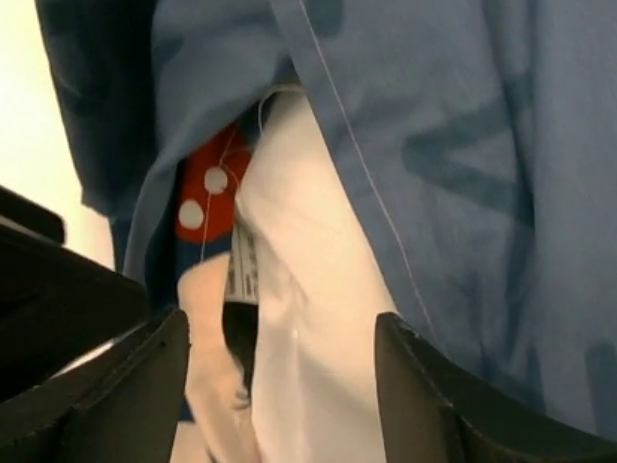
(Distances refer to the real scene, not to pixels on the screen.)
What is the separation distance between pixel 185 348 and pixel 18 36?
0.274m

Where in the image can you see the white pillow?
(311,359)

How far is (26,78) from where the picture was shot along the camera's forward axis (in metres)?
0.334

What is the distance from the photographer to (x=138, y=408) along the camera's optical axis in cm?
10.4

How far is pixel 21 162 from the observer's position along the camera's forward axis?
33.1 centimetres

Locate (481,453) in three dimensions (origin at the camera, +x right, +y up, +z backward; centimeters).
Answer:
(1.9, -2.5, -6.5)

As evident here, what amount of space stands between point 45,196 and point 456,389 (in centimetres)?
29.2

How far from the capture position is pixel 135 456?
0.102m

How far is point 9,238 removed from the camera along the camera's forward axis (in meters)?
0.142

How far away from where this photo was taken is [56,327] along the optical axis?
0.157 m

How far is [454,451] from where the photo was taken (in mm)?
72

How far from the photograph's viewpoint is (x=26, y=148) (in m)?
0.331

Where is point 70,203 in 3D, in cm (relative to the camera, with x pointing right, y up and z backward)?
(-13.2, 1.5, -32.2)
